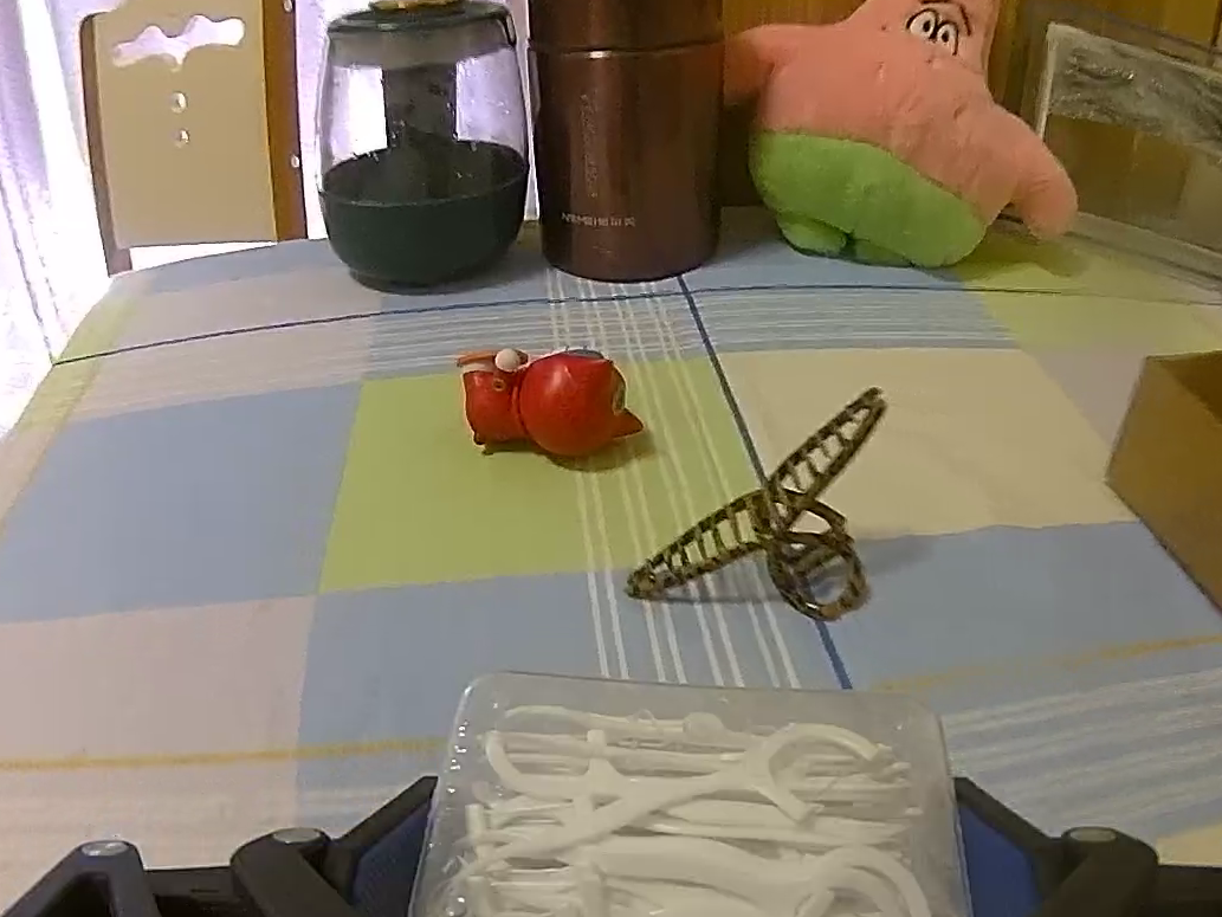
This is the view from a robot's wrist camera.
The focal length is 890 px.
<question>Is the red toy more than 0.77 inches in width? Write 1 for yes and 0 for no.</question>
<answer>1</answer>
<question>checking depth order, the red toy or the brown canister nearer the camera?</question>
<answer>red toy</answer>
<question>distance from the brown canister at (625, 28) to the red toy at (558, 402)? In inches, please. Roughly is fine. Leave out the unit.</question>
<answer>9</answer>
